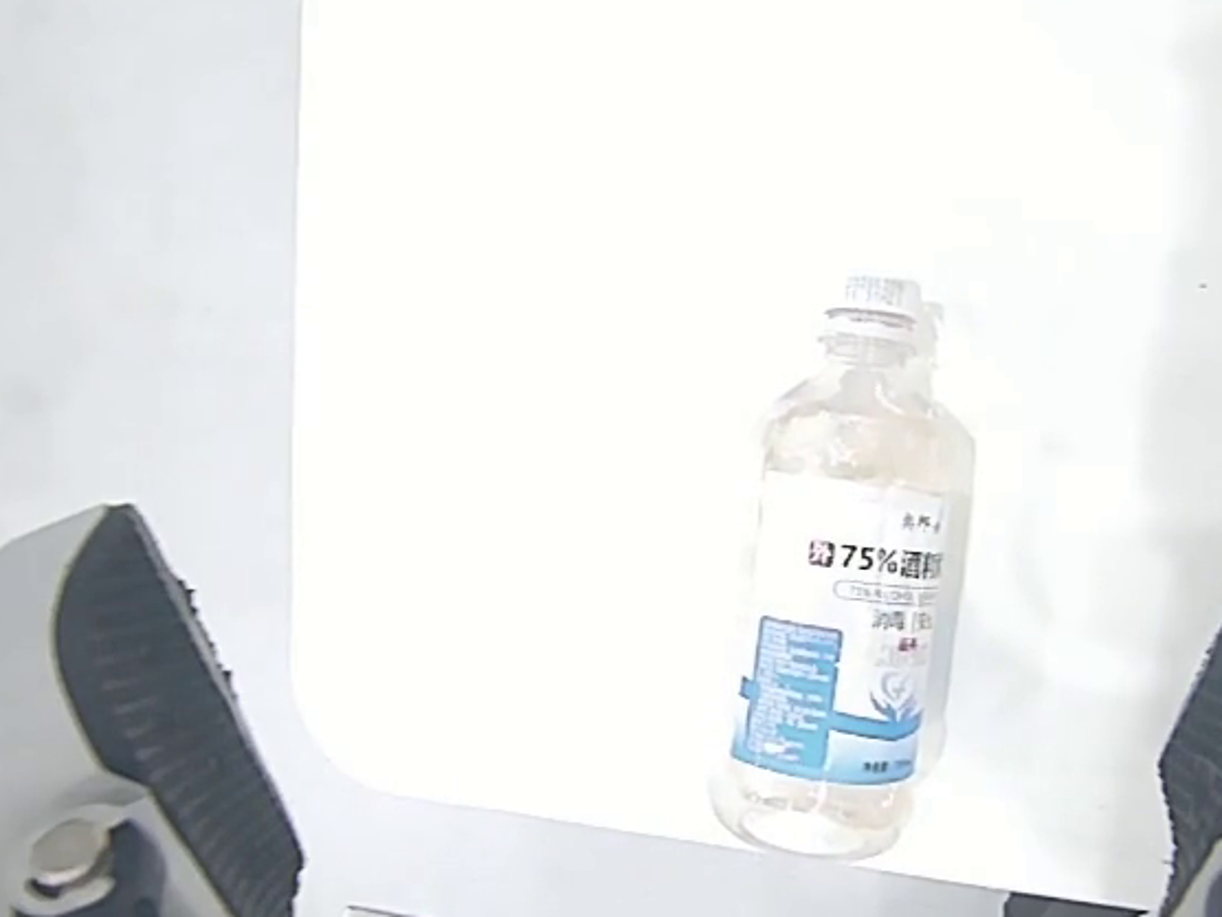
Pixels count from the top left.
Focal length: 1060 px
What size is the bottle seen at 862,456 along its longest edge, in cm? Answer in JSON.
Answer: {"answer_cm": 17.8}
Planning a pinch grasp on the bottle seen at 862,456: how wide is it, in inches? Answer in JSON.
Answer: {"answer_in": 2.6}
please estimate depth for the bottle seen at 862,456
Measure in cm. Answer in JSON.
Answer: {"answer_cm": 31.2}
